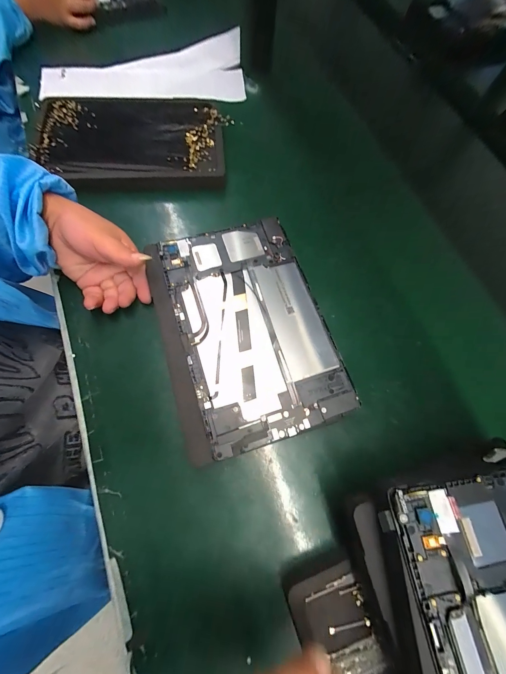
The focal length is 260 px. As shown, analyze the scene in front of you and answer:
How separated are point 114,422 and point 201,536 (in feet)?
0.45

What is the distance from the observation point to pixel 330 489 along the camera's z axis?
254mm

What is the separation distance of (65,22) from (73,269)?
532 mm

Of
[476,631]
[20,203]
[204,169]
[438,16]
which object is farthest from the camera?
[438,16]

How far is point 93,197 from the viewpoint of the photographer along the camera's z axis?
1.147ft

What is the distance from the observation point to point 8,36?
42.5 centimetres

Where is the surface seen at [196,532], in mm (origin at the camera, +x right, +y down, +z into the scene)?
(-53, 181, 244)

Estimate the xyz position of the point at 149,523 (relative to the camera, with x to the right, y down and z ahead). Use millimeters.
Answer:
(-95, 172, 242)

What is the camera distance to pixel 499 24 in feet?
1.38

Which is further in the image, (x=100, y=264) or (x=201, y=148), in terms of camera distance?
(x=201, y=148)

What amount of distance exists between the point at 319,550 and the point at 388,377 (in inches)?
7.18

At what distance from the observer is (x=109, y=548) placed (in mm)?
233

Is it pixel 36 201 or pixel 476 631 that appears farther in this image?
pixel 36 201

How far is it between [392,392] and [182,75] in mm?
570

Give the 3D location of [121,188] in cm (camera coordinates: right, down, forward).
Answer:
(-17.5, -19.8, 35.1)

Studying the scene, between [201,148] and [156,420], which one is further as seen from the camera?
[201,148]

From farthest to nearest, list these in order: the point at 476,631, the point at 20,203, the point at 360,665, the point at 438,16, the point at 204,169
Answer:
the point at 438,16 > the point at 204,169 > the point at 20,203 > the point at 360,665 > the point at 476,631

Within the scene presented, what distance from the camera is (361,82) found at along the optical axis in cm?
62.0

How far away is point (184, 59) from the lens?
41.0 cm

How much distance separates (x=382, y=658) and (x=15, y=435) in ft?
1.13

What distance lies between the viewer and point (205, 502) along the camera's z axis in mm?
251

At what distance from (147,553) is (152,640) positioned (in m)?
0.06

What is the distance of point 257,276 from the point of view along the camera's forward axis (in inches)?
11.76
